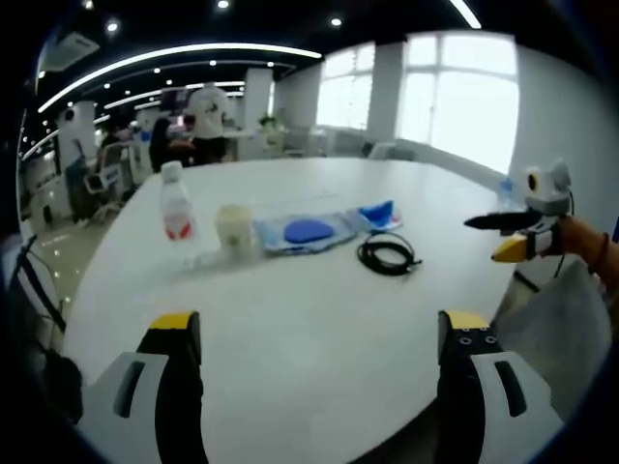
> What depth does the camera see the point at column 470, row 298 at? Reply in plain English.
Roughly 28.2 cm.
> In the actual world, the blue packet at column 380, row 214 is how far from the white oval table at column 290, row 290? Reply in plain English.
Around 32.2 cm, point to point.
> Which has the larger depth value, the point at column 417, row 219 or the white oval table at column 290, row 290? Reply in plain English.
The point at column 417, row 219, I'd say.
